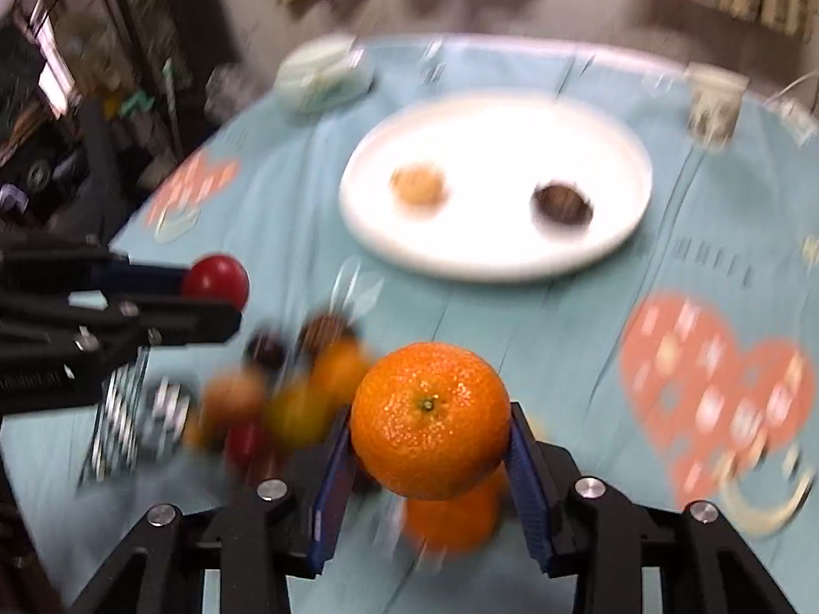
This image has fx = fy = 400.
In the picture, would the white plate at (500,145) be moved right or left to get to the paper cup at (718,90)?
Answer: Right
Looking at the gripper camera image, is the orange at (429,423) wider than 9.6 cm? (Y/N)
Answer: N
To reach the paper cup at (718,90), which is stationary, would the orange at (429,423) move closer to the camera or farther from the camera?
Answer: Farther
right or left: where does the orange at (429,423) have to go to get to the paper cup at (718,90)?
Answer: Right
Should the white plate at (500,145) go down or up in the frame in order to reach the orange at (429,423)?
Answer: Down
does moving the orange at (429,423) to the white plate at (500,145) mean bringing it closer to the camera or farther from the camera?
Answer: Farther
Compared to the paper cup at (718,90), which way vertically is the orange at (429,423) in the image, down or up?
Answer: Down
